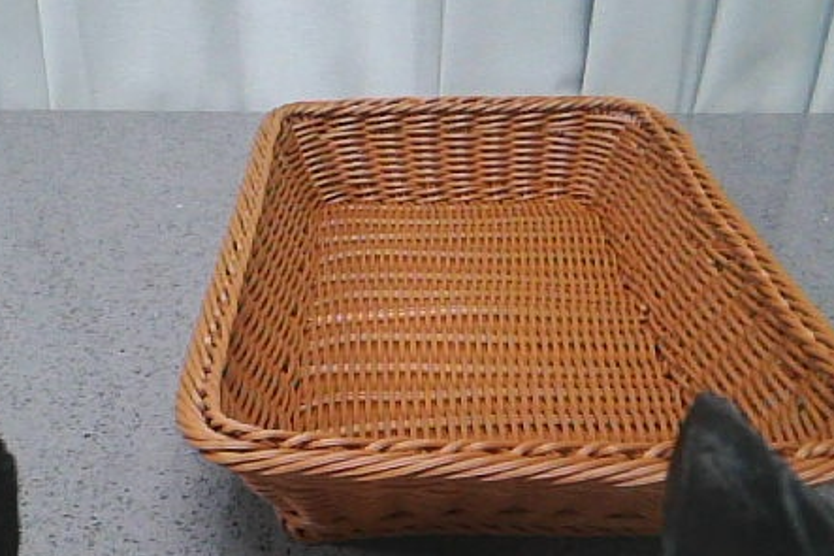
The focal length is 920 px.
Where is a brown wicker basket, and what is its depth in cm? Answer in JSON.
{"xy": [475, 300], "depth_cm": 47.8}
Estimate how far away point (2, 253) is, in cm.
54.5
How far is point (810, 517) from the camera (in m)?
0.079
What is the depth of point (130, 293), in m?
0.504
